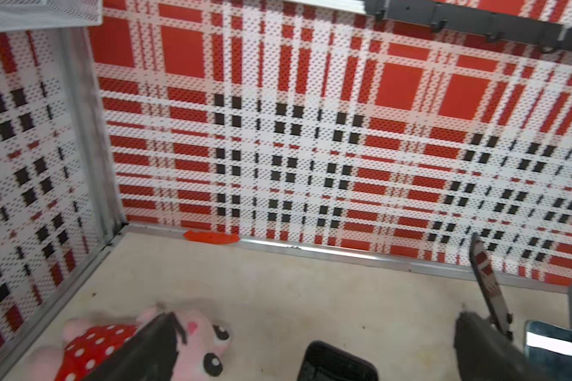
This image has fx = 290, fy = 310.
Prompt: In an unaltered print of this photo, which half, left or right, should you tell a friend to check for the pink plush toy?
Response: left

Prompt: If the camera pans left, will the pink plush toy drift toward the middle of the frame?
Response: yes

